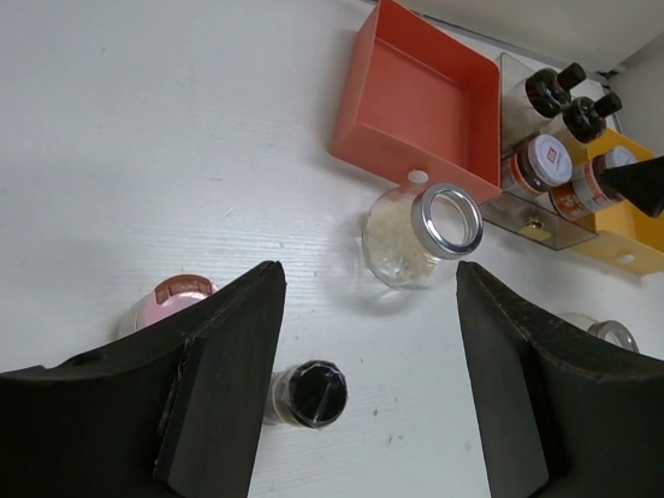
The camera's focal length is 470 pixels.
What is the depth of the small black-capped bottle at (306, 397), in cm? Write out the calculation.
Actual size ≈ 3.9 cm
Edge pixels: (304, 426), (310, 361)
Size in pixels = √((310 - 304)² + (426 - 361)²) = 65 px
Distance = focal length × actual size / size in pixels = 470 × 3.9 / 65 = 28.2 cm
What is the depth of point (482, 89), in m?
0.622
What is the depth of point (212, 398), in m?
0.088
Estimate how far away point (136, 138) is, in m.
0.393
